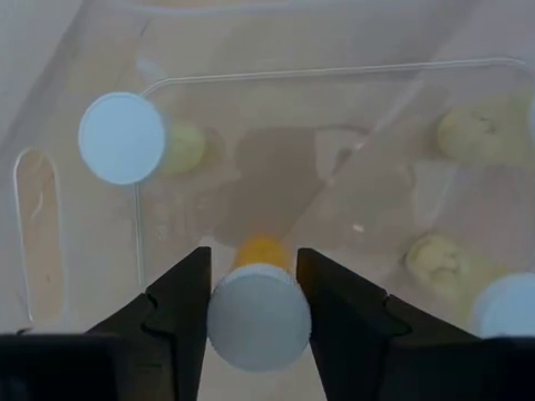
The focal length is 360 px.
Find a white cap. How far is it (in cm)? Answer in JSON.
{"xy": [258, 312], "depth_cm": 8.9}
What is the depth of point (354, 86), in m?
0.16
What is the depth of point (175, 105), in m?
0.17
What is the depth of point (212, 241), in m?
0.18
